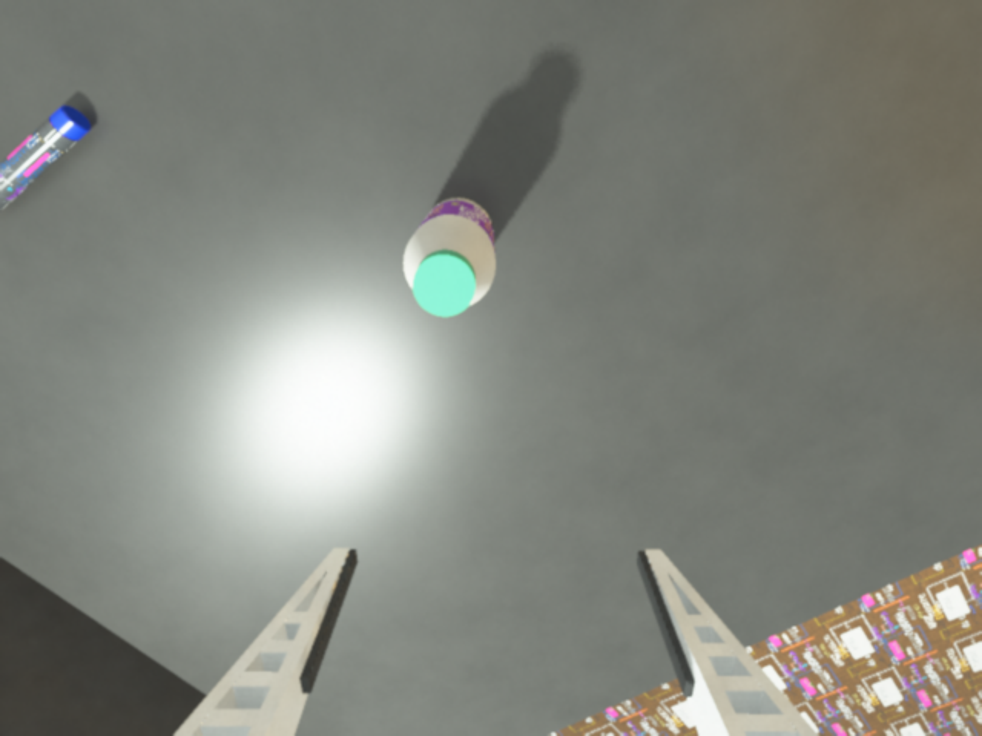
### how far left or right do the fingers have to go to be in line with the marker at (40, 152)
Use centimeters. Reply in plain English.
The lateral offset of the marker at (40, 152) from the gripper fingertips is 30 cm to the left.

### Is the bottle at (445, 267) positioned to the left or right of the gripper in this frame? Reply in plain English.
Relative to the gripper, the bottle at (445, 267) is on the left.

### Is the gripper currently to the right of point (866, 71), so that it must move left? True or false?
false

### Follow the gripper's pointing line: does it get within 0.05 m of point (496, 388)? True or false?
false

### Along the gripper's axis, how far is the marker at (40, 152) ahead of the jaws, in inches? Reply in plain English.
Ignoring sideways offset, the marker at (40, 152) is ahead of the fingertips along the approach axis by 10 in.

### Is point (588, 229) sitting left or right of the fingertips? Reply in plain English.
To center on point (588, 229), the arm must translate right.

